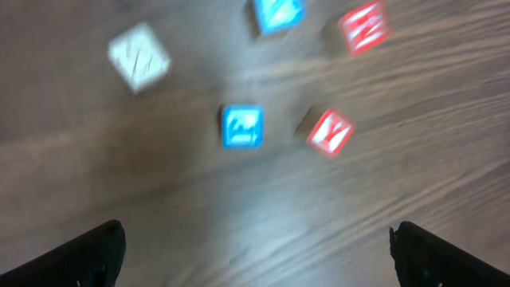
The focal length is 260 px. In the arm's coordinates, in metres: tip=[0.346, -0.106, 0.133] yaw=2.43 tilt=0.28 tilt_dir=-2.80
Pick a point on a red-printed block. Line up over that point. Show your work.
Red-printed block: at (333, 128)
Going straight down, the gripper lands at: (232, 148)
Gap right in the image ≈ 0.080 m
Gap up in the image ≈ 0.021 m
Image right, in the arm's axes = (cos(yaw), sin(yaw)) = (cos(2.43), sin(2.43)) = (-0.757, 0.653)
Image up, in the arm's axes = (-sin(yaw), cos(yaw)) = (-0.653, -0.757)
Move = gap right · image right + gap up · image up = 0.080 · (-0.757, 0.653) + 0.021 · (-0.653, -0.757) = (-0.074, 0.036) m
Goal = tip + move = (0.346, -0.106) + (-0.074, 0.036) = (0.272, -0.070) m
Distance to move = √((-0.074)² + 0.036²) = 0.082 m
Lined up already (within 0.02 m)? 0.082 ≥ 0.02, so no
